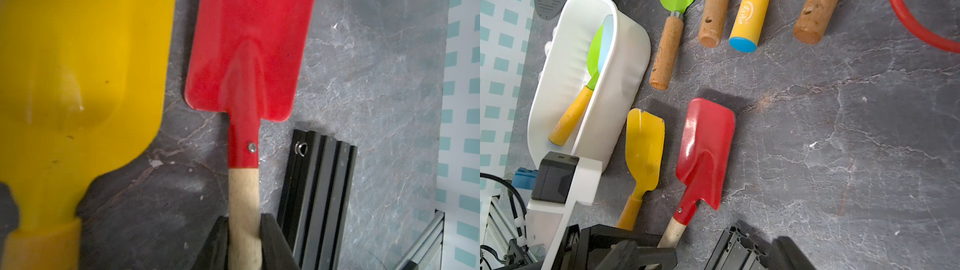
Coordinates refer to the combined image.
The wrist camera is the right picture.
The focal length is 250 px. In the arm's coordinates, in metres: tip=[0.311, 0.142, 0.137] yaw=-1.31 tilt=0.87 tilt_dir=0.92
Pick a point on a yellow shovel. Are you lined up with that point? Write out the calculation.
Yellow shovel: pixel (643, 148)
Spot straight below the gripper: (798, 214)
Gap right in the image ≈ -0.178 m
Gap up in the image ≈ 0.057 m
Image right, in the arm's axes = (cos(yaw), sin(yaw)) = (cos(-1.31), sin(-1.31)) = (0.258, -0.966)
Image up, in the arm's axes = (-sin(yaw), cos(yaw)) = (0.966, 0.258)
Move = gap right × image right + gap up × image up = -0.178 × (0.258, -0.966) + 0.057 × (0.966, 0.258) = (0.009, 0.187) m
Goal = tip + move = (0.311, 0.142) + (0.009, 0.187) = (0.320, 0.329) m
Distance to move = √(0.009² + 0.187²) = 0.187 m
Lined up (within 0.02 m)? 0.187 ≥ 0.02, so no
